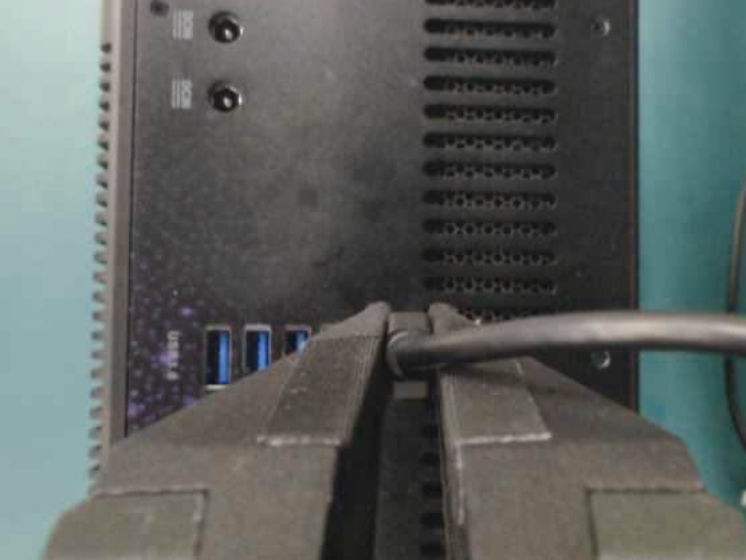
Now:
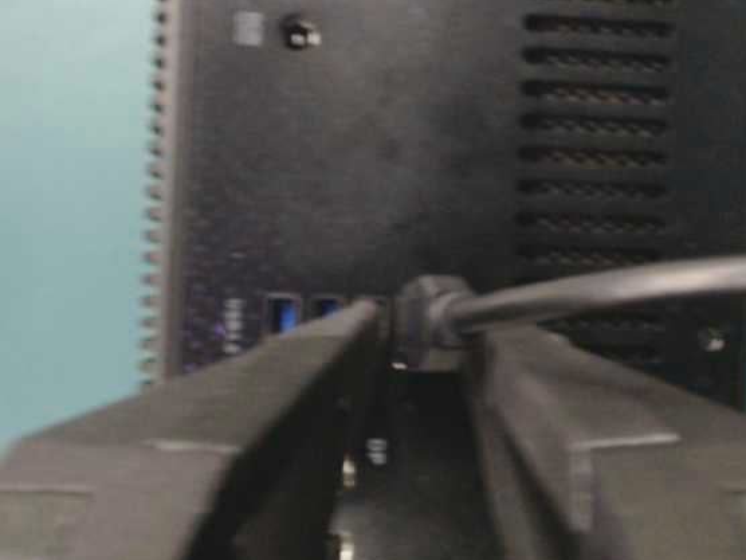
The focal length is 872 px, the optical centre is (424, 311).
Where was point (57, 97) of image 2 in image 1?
[26, 149]
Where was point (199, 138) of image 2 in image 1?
[138, 190]
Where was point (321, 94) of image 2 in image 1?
[246, 149]
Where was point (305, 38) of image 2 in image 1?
[232, 101]
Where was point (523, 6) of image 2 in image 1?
[423, 68]
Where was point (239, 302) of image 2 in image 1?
[177, 334]
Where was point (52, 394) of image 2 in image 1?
[23, 429]
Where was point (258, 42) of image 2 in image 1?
[190, 105]
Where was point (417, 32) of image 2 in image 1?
[330, 94]
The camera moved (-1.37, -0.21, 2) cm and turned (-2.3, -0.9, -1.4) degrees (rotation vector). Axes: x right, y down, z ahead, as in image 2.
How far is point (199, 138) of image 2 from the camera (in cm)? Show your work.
Same point in image 1: (138, 190)
Lens distortion: small
With the camera's turn undone = (138, 190) rotated by (2.3, 0.9, 1.4) degrees = (155, 148)
Parallax in x = 155 - 199 = -44 px
Pixels from centre = 155 - 424 = -269 px
Depth = (focal length · move right - pixels from centre · move ahead) / parallax = (872 · (-1.37) - (-269) · 2) / (-44) = (-1194.64 - (-538)) / (-44) = -656.64 / (-44) = 14.9 cm
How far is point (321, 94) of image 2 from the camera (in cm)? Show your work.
Same point in image 1: (246, 149)
Lens distortion: small
With the camera's turn undone = (246, 149) rotated by (2.3, 0.9, 1.4) degrees = (263, 109)
Parallax in x = 263 - 321 = -58 px
Pixels from centre = 263 - 424 = -161 px
Depth = (focal length · move right - pixels from centre · move ahead) / parallax = (872 · (-1.37) - (-161) · 2) / (-58) = (-1194.64 - (-322)) / (-58) = -872.64 / (-58) = 15.0 cm
